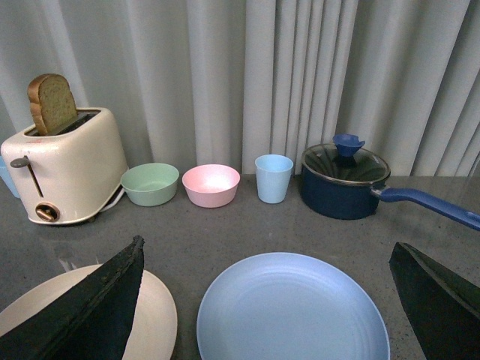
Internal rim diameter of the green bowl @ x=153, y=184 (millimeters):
108
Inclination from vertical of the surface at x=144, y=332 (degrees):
84
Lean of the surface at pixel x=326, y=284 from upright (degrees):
61
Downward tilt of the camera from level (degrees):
31
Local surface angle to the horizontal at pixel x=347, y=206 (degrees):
86
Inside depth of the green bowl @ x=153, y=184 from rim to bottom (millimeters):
37
